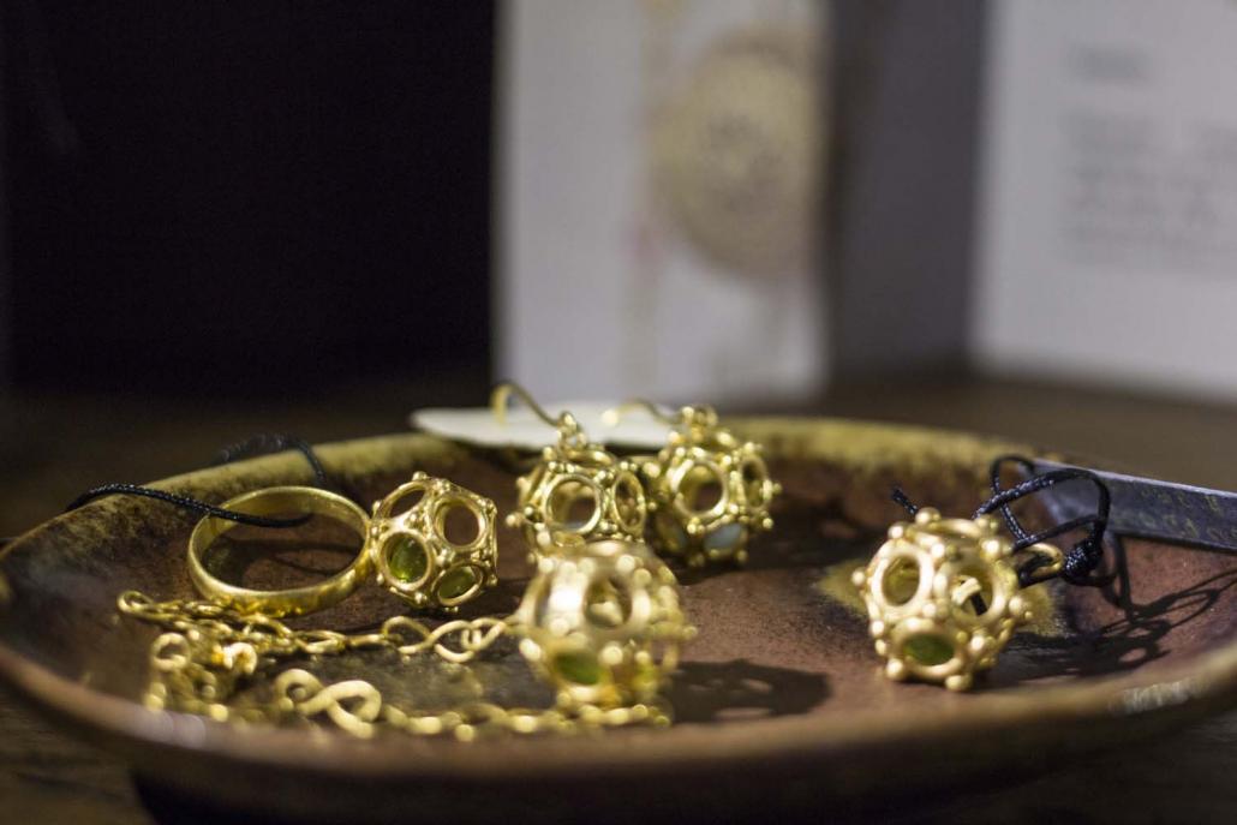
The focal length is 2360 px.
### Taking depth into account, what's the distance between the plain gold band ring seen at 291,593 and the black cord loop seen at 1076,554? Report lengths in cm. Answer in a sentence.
A string stretched from the plain gold band ring seen at 291,593 to the black cord loop seen at 1076,554 would measure 9.3 cm.

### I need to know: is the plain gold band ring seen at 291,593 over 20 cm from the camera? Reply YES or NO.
YES

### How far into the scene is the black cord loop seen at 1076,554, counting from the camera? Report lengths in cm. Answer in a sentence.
The estimated depth of the black cord loop seen at 1076,554 from the camera is 28.2 cm.

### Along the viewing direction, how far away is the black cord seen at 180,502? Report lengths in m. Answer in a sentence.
The black cord seen at 180,502 sits 0.279 m from the camera.

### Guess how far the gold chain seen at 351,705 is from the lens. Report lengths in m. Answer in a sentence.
Relative to the camera, the gold chain seen at 351,705 sits at a depth of 0.254 m.

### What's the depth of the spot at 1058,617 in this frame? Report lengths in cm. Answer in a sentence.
From the viewpoint of this photo, the spot at 1058,617 is 28.3 cm away.

